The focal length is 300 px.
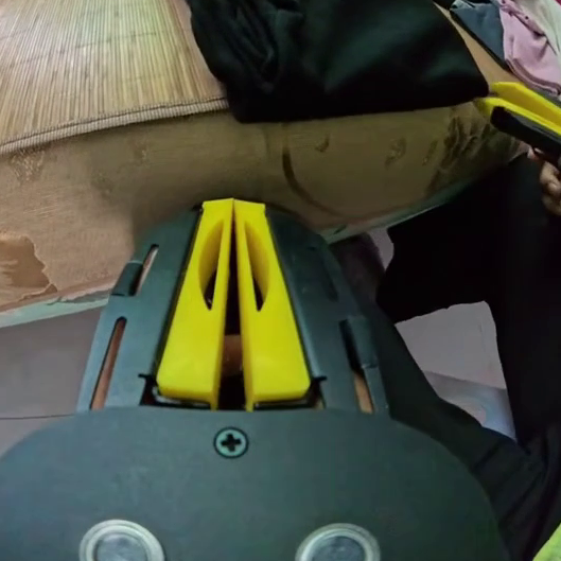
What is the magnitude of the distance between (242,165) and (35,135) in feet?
0.67

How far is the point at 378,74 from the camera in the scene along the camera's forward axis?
0.798 ft

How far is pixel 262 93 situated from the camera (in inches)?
8.27

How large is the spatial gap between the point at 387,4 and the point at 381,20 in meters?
0.04

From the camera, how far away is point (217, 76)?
0.22 metres

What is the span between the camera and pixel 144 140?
22.5 cm

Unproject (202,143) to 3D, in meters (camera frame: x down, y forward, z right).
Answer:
(-0.124, 0.246, -0.071)

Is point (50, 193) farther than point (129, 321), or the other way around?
point (50, 193)

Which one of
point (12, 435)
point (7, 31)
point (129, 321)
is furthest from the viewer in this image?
point (12, 435)

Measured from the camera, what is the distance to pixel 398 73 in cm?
25.3

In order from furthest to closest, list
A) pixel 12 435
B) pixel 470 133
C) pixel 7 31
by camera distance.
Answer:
pixel 12 435
pixel 470 133
pixel 7 31

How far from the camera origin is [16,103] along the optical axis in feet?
0.60

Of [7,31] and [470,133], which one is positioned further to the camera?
[470,133]

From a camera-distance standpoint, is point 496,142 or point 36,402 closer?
point 496,142

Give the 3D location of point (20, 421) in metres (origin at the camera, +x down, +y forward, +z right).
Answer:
(0.494, 0.656, -0.751)

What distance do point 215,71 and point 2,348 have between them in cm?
104.1

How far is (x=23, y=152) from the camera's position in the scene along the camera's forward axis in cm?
18.5

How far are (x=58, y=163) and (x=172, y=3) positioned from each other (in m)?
0.28

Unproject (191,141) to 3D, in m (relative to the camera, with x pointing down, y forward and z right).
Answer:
(-0.125, 0.242, -0.080)

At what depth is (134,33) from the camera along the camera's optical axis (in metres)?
0.23

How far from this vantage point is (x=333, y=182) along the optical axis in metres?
0.35

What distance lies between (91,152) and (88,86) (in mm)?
77

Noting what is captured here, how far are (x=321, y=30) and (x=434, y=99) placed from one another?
165 mm
